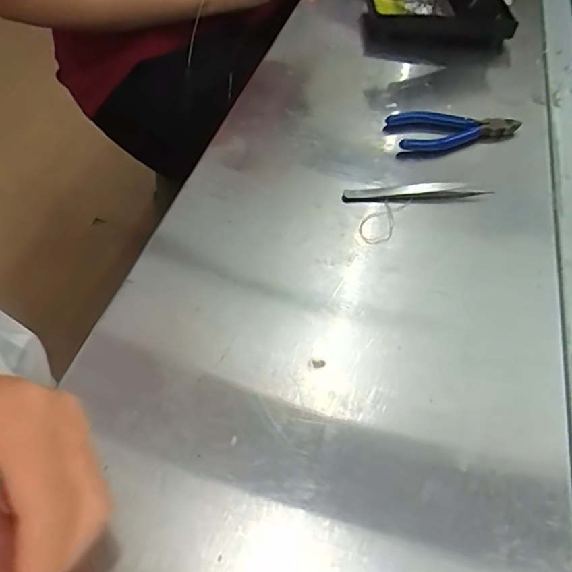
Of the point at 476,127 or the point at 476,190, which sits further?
the point at 476,127

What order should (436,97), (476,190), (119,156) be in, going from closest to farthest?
(476,190)
(436,97)
(119,156)

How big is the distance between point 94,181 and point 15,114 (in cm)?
31.6

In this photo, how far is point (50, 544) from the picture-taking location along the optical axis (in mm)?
188

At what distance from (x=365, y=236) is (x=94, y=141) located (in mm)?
1137

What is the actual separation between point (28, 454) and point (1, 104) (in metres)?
1.497

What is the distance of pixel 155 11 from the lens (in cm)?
65.2

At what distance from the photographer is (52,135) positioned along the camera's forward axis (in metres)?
1.371

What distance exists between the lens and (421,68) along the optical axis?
0.626 m

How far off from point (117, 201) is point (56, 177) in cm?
20.1

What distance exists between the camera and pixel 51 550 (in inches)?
7.38

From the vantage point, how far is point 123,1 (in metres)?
0.647

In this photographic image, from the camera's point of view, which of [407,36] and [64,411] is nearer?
[64,411]

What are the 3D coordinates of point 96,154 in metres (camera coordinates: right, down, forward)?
(-0.493, -0.342, 1.322)

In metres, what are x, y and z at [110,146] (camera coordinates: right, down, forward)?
(-0.448, -0.357, 1.295)

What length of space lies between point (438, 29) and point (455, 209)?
269mm

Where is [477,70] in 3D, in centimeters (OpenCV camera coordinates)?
(22.5, -25.4, 59.7)

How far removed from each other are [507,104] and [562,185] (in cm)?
23.0

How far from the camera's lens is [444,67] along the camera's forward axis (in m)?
0.591

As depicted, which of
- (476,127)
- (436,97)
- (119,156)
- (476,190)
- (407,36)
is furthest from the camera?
(119,156)

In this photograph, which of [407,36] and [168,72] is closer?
[407,36]

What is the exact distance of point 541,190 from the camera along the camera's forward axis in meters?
0.428

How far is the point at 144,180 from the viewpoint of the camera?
1.272m
